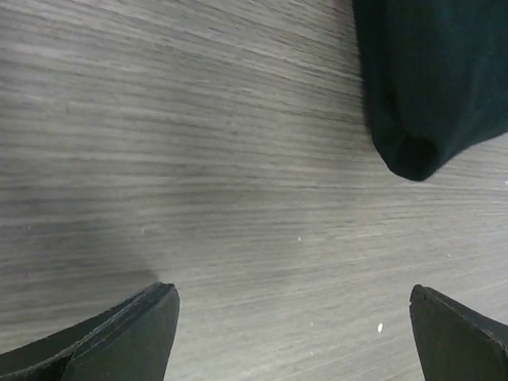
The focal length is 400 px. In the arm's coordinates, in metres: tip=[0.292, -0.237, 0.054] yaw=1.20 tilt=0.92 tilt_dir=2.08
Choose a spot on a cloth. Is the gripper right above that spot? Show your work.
Cloth: at (460, 70)
Spot straight below the gripper: (237, 271)
Error right in the image ≈ 0.079 m
Error up in the image ≈ 0.086 m
Image right, in the arm's axes = (cos(yaw), sin(yaw)) = (cos(1.20), sin(1.20)) = (0.362, 0.932)
Image up, in the arm's axes = (-sin(yaw), cos(yaw)) = (-0.932, 0.362)
Move = error right * image right + error up * image up = 0.079 * (0.362, 0.932) + 0.086 * (-0.932, 0.362) = (-0.052, 0.105) m
Goal = tip + move = (0.292, -0.237) + (-0.052, 0.105) = (0.240, -0.132) m
Distance to move = sqrt((-0.052)^2 + 0.105^2) = 0.117 m
Lined up (within 0.02 m)? 0.117 >= 0.02, so no
